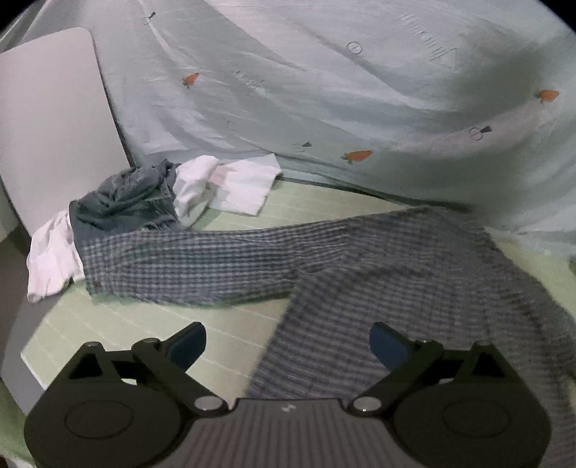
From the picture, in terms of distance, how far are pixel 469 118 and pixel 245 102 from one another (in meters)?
0.492

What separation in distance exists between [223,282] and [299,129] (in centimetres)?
37.8

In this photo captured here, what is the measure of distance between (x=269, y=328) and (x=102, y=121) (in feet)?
2.358

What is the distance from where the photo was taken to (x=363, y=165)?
0.555 m

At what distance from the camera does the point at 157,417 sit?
0.050 m

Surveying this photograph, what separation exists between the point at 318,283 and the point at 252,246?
0.428 feet

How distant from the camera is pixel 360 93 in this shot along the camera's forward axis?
17.27 inches

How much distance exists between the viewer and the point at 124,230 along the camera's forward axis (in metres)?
0.411

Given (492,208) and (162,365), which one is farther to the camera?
(492,208)

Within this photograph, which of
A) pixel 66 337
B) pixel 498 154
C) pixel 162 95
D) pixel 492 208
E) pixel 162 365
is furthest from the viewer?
pixel 162 95

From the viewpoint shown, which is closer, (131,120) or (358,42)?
(358,42)

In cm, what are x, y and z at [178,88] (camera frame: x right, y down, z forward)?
(-29.0, -45.4, 57.6)

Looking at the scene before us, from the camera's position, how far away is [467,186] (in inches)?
18.42

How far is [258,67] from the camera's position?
0.476m

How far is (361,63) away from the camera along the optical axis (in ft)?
1.300

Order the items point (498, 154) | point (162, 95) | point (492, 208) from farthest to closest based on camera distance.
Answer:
point (162, 95) > point (492, 208) > point (498, 154)

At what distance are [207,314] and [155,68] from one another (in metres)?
0.677

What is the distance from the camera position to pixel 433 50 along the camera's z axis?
320 millimetres

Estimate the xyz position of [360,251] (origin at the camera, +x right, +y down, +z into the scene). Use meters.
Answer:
(0.129, -0.009, 0.456)

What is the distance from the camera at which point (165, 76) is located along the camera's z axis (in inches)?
21.94

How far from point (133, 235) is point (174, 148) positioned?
1.338ft

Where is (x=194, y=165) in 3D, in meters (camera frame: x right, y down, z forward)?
(-0.189, -0.188, 0.505)

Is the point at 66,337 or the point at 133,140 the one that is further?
the point at 133,140
